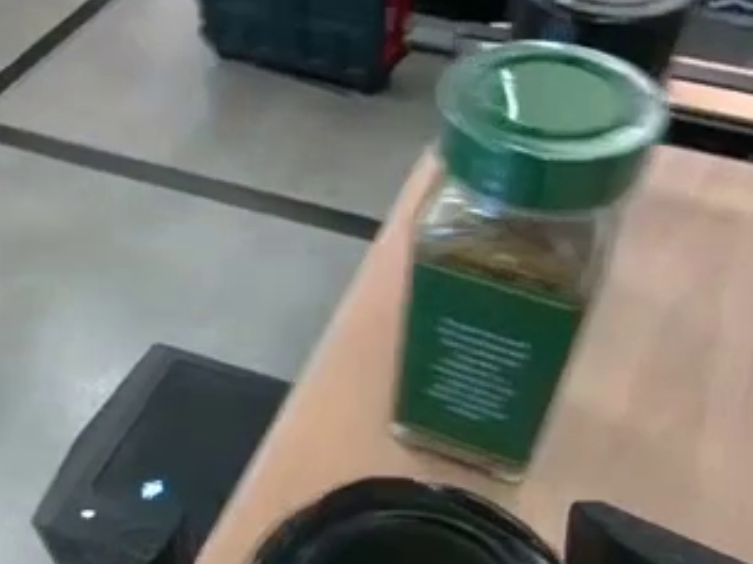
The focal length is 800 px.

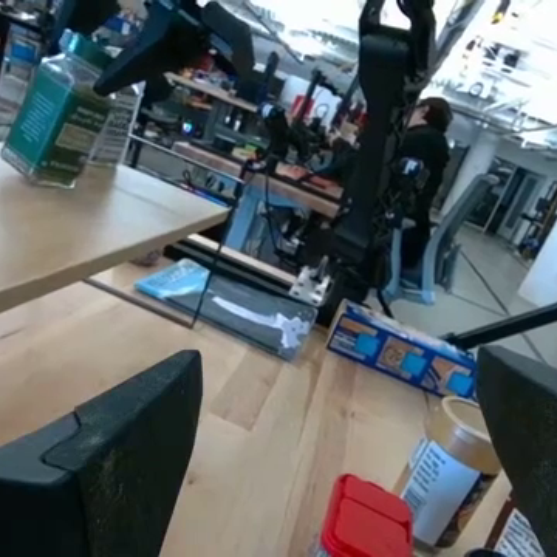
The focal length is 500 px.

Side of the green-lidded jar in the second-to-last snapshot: right.
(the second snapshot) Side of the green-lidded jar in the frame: left.
